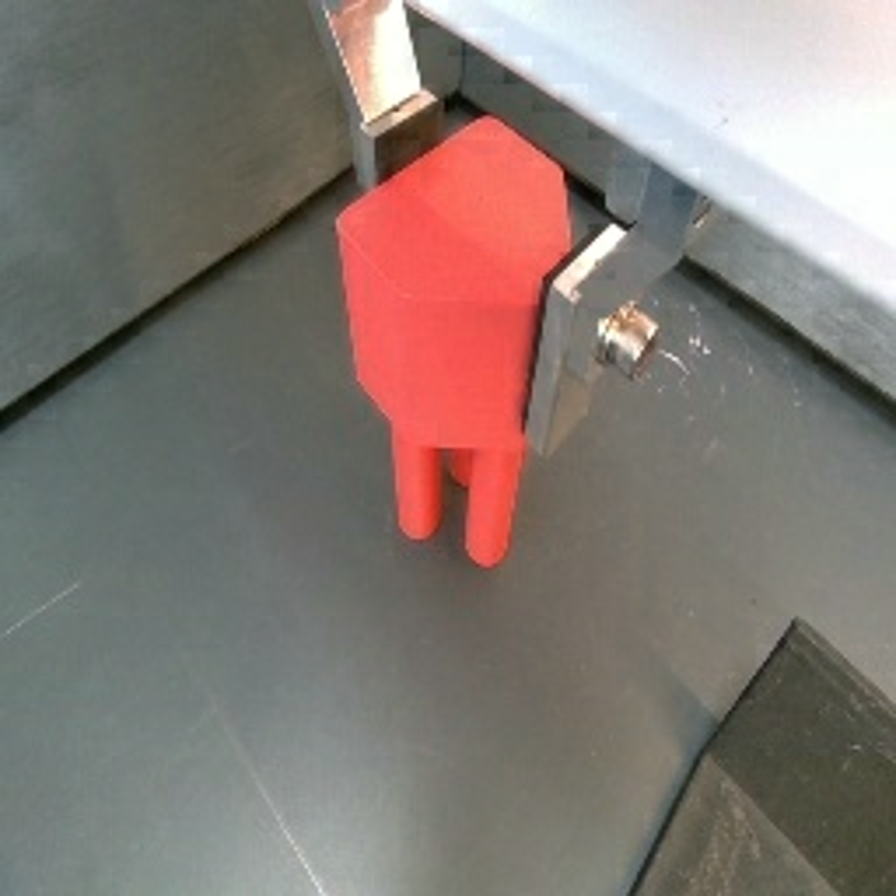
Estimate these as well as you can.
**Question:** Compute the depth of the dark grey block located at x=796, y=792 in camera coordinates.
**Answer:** approximately 15 centimeters

